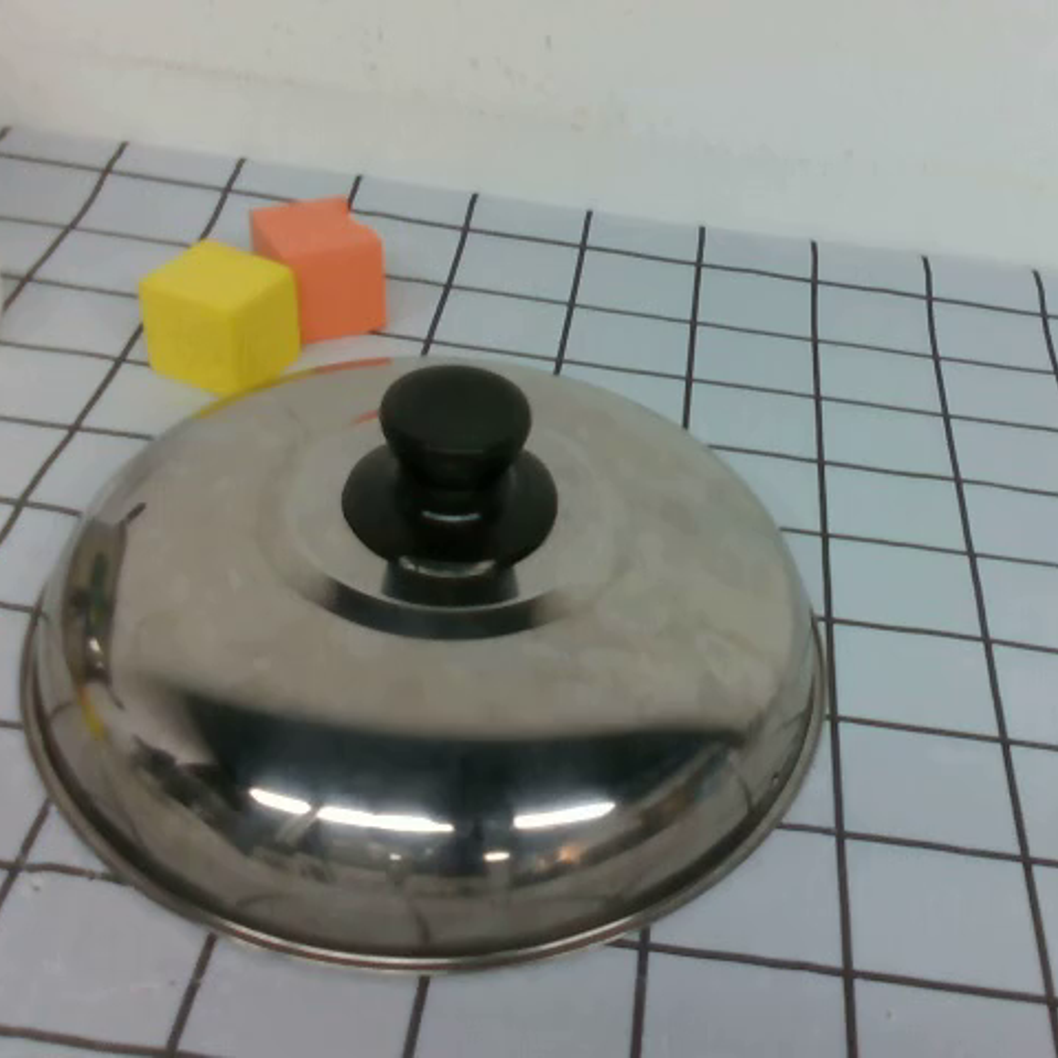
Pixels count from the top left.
From where this photo was taken, how far away is the lid near (422, 671)?
=> roughly 315 mm
How broad is the lid near (422, 671)?
=> roughly 148 mm
The lid near (422, 671) — real length?
=> roughly 209 mm
